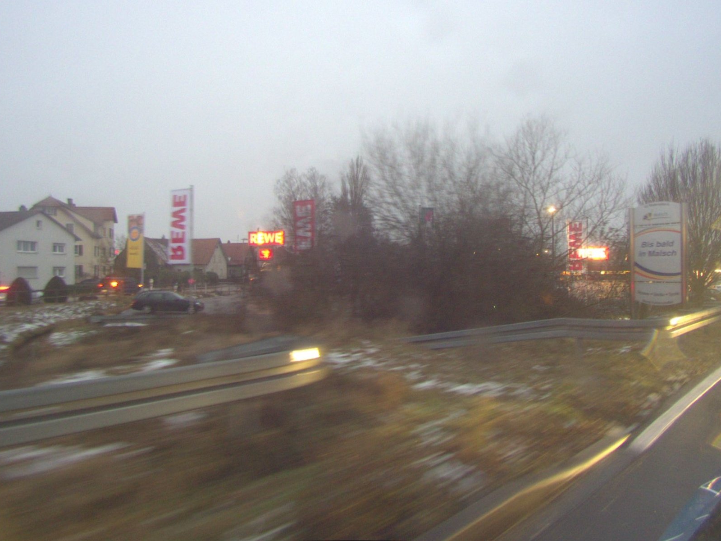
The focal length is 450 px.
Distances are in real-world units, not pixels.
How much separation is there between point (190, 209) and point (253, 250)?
502 inches

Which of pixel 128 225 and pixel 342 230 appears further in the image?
pixel 128 225

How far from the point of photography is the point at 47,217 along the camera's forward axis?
5292 centimetres

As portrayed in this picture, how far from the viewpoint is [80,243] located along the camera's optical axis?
6534 centimetres

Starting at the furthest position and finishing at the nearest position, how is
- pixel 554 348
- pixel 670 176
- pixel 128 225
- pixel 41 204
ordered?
pixel 41 204, pixel 128 225, pixel 670 176, pixel 554 348

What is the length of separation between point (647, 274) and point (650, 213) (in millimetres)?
1385

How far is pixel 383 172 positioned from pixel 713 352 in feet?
30.1

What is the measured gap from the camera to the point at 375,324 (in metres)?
13.4

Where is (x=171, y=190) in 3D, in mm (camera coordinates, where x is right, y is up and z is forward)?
(-10663, 4314, 24990)

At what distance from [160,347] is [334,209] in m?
6.81

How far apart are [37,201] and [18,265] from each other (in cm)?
1838

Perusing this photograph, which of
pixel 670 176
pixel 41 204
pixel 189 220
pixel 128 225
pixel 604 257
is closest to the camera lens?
pixel 604 257

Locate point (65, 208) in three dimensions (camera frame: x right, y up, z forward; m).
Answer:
(-44.16, 8.82, 66.33)

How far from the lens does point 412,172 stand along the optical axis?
1234 cm

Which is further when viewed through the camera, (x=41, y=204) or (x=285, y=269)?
(x=41, y=204)

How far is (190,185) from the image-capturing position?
24430mm

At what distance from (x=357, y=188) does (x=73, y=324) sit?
20.7m

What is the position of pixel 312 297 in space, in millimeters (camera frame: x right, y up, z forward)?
(-1565, -839, 14362)

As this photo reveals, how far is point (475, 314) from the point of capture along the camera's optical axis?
37.4ft

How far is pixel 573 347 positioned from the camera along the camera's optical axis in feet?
28.1

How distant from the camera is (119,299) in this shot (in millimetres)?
38747

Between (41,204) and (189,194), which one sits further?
(41,204)

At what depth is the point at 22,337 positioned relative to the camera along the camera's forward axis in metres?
22.4
